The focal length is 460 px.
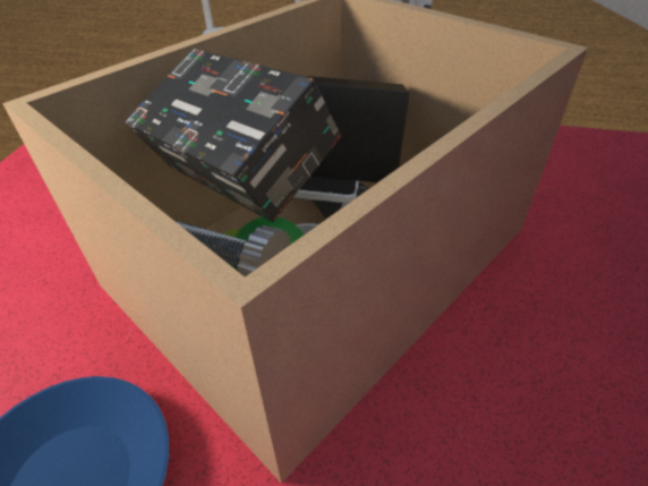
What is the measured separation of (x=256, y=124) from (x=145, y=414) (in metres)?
0.256

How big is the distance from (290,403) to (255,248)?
0.104 m

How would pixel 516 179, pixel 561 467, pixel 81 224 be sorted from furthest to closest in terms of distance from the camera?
pixel 516 179, pixel 81 224, pixel 561 467

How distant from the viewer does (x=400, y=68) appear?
0.553 m

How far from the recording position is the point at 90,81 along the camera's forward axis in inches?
15.38

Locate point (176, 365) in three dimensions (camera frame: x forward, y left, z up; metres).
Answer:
(0.429, 0.137, -0.113)

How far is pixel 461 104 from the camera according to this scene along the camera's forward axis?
1.708 feet

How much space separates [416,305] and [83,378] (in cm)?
29.8

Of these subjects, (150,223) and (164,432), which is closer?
(150,223)

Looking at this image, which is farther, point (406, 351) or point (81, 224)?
point (406, 351)

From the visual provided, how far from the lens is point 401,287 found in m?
0.353

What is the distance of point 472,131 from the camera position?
0.316m

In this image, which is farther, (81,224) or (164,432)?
(81,224)

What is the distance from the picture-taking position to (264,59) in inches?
20.36

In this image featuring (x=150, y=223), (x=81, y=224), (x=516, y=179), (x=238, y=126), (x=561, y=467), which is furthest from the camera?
(x=516, y=179)

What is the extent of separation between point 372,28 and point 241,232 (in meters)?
0.336

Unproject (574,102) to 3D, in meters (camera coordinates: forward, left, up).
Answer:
(2.347, -1.274, 0.713)

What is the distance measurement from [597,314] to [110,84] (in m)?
0.518

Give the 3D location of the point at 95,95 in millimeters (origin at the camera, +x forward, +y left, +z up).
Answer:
(400, 200, 129)

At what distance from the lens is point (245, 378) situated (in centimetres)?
27.3

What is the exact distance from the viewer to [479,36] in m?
0.465

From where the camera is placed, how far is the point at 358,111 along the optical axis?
476 mm

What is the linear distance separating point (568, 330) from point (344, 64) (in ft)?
1.365
